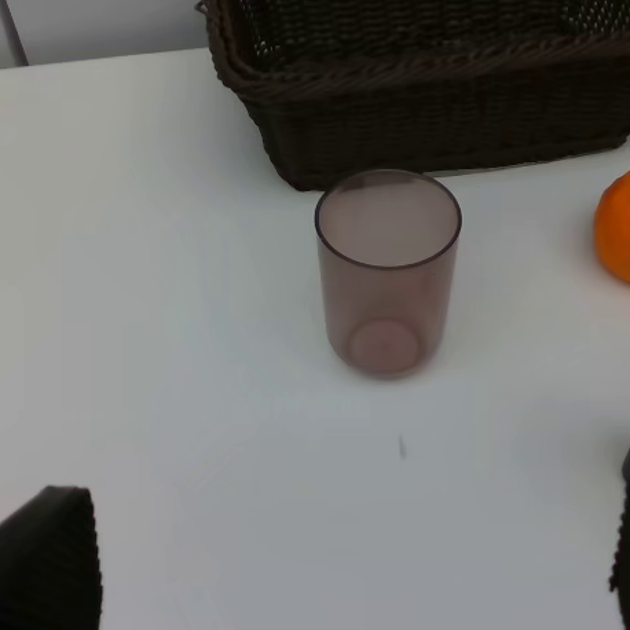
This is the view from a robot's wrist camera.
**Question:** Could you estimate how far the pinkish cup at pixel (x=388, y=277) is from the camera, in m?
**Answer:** 0.378 metres

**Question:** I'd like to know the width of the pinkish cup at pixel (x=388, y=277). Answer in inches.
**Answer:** 2.5 inches

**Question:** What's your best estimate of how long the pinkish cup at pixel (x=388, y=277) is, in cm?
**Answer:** 11.2 centimetres

